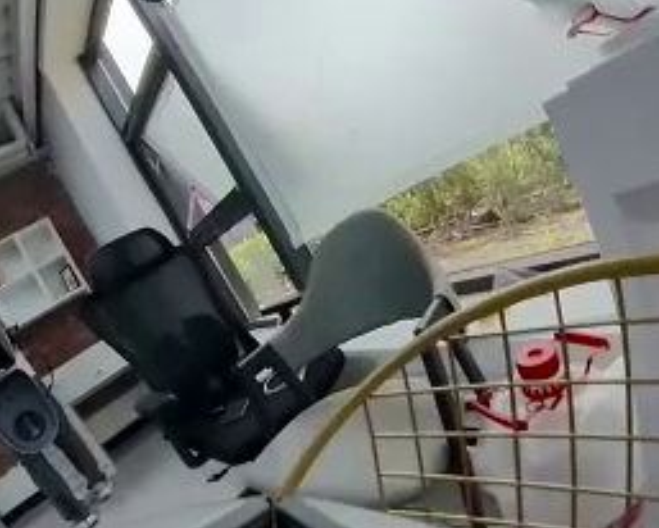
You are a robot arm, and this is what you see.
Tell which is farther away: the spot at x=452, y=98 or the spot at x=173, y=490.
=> The spot at x=173, y=490 is more distant.
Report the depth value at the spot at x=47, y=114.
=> I'd estimate 2.3 m.
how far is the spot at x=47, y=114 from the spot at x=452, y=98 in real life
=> Just about 2.8 m.
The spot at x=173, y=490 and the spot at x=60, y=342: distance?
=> It's about 1.6 m.
